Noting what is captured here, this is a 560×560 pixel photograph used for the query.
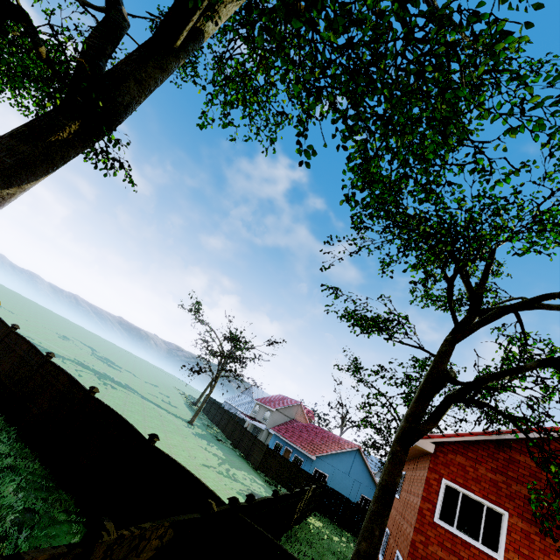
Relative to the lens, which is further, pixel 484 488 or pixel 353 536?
pixel 353 536

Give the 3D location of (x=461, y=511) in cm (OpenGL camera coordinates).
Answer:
(641, -818, -989)

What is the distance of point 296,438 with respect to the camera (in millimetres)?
34000

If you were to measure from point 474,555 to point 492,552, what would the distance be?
0.55 m

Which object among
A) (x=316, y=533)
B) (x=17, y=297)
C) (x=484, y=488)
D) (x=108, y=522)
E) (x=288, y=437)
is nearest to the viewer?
(x=108, y=522)

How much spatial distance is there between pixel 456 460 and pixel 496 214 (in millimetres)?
9049

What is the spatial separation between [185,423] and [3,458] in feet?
83.3

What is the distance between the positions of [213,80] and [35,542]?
46.7 feet

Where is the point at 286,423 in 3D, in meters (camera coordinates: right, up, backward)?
(1.10, -23.92, -46.81)

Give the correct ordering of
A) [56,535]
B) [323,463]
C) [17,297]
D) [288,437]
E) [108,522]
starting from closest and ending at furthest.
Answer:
[108,522] → [56,535] → [323,463] → [288,437] → [17,297]

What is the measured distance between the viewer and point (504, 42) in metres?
3.43

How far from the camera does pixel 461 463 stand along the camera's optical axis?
10.5 meters

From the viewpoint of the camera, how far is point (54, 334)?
134 ft

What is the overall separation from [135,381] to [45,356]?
34329 millimetres

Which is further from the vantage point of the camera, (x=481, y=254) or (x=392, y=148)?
(x=481, y=254)

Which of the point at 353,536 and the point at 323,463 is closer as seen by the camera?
the point at 353,536

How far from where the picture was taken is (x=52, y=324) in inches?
2077

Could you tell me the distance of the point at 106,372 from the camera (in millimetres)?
34469

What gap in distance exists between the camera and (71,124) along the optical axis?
4.59 metres

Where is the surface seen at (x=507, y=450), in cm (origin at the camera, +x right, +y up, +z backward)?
(843, -632, -1040)

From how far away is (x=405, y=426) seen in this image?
9.30 metres

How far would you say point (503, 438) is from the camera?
10.5 meters

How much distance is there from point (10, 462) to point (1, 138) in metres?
9.00
